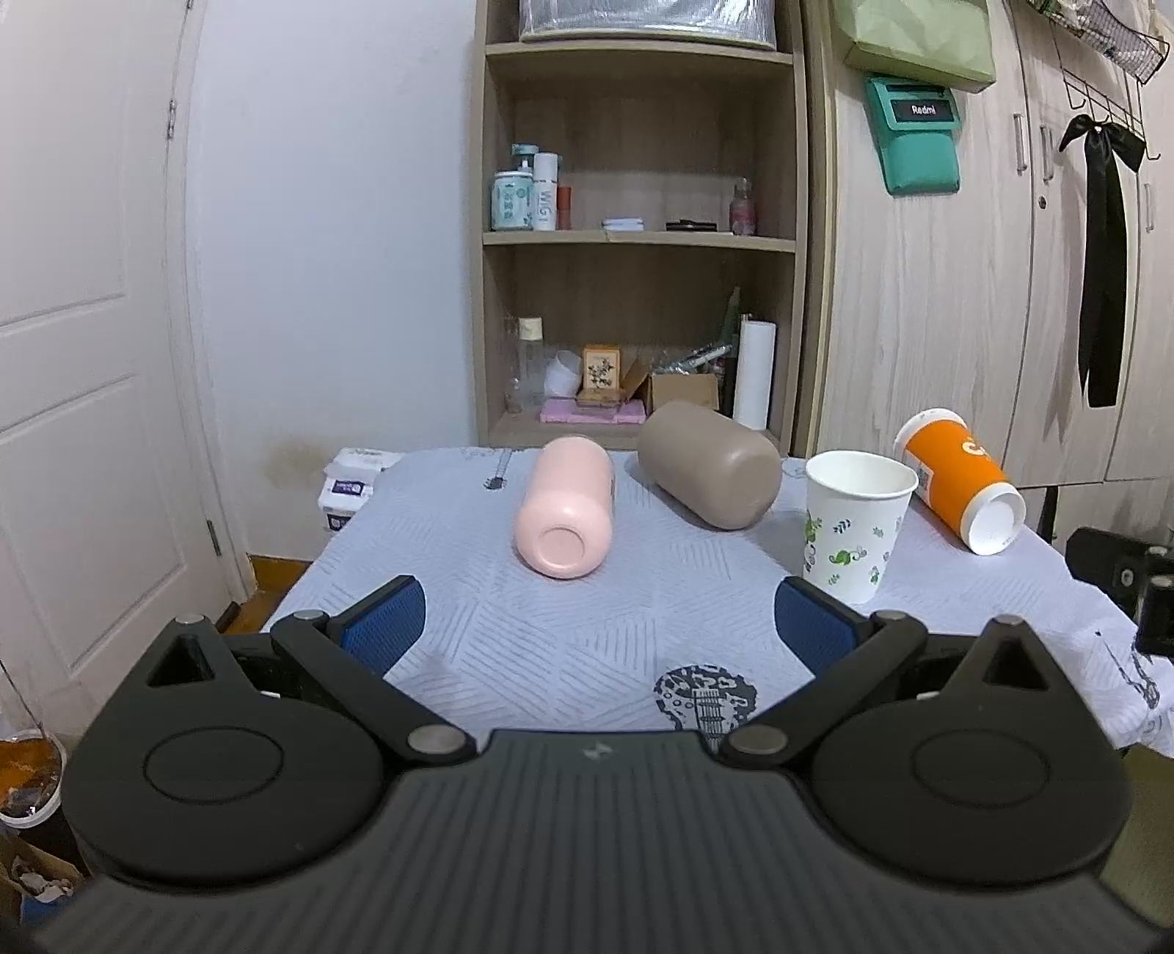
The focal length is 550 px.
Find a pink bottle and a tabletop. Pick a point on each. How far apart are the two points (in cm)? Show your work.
Pink bottle: at (567, 507), depth ≈ 32.4 cm
Tabletop: at (661, 602), depth ≈ 32.2 cm
Offset in the image plane ≈ 8.1 cm
Depth offset = 32.4 - 32.2 = 0.2 cm
Distance = √(offset in the image plane² + depth offset²) = √(8.1² + 0.2²) = 8.1 cm
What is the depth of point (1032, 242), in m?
0.635
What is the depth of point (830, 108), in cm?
60.9
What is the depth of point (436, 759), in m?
0.057
